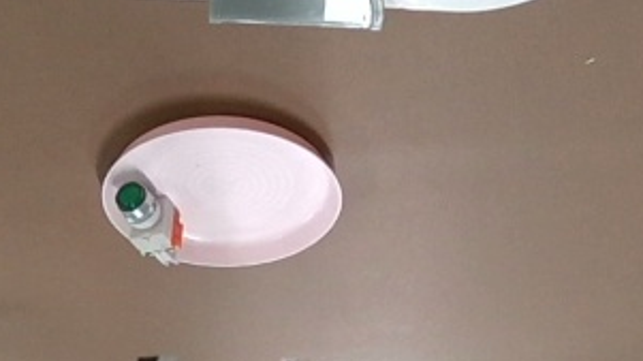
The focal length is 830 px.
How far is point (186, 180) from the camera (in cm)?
62.7
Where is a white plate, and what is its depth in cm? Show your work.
Location: (255, 193)
Endpoints: (103, 192), (340, 192)
Size in the image = 340 - 103 = 237 px
True size: about 17.8 cm
Distance from the camera = focal length * true size / size in the image = 830 * 17.8 / 237 = 62.3 cm
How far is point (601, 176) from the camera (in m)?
0.64
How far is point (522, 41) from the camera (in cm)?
52.6
